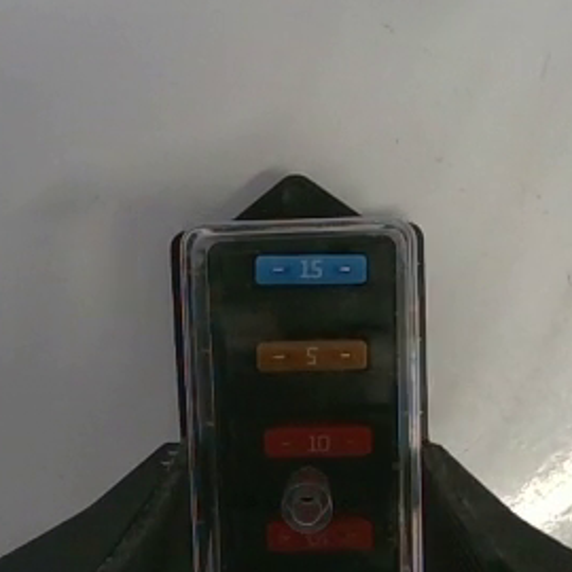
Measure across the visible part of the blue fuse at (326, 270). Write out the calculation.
True size ~ 2.0 cm
Opposite edges: (255, 270), (367, 270)
Size in pixels = 367 - 255 = 112 px
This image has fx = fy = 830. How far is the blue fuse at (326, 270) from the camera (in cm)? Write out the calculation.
Depth = focal length * true size / size in pixels = 830 * 2.0 / 112 = 14.8 cm
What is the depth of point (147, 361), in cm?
18.0
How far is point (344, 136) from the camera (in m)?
0.178
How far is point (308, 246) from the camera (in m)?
0.145
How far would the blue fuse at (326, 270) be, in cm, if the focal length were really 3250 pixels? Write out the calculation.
Depth = focal length * true size / size in pixels = 3250 * 2.0 / 112 = 58.0 cm
